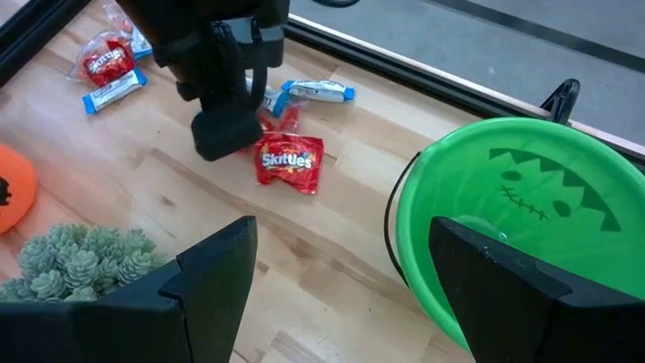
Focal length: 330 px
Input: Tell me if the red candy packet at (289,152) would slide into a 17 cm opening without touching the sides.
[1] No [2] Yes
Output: [2] Yes
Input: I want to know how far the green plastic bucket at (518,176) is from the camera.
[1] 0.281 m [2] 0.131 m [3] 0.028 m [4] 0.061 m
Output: [1] 0.281 m
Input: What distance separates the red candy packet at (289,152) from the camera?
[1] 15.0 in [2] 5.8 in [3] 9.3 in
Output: [1] 15.0 in
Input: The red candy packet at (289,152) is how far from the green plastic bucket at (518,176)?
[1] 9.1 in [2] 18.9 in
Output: [1] 9.1 in
